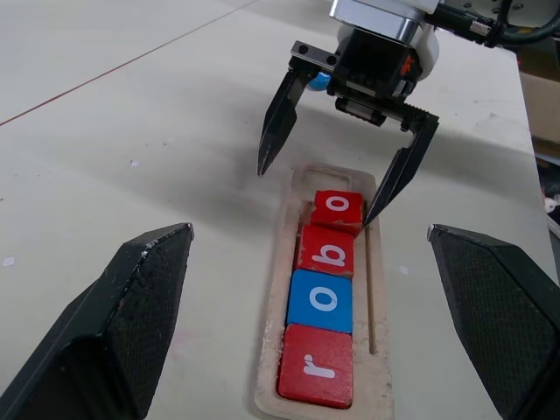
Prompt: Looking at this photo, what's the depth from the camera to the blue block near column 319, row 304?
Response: approx. 171 mm

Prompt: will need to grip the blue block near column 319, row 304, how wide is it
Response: approx. 31 mm

